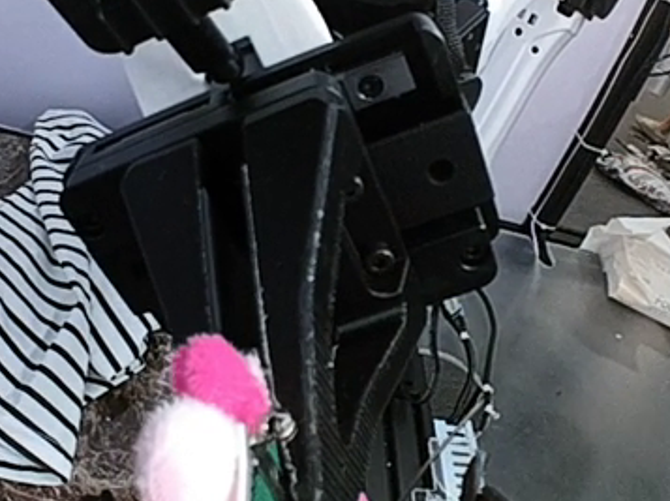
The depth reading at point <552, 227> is 84.5 centimetres.
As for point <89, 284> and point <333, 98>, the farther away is point <89, 284>.
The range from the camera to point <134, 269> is 15.5 centimetres.
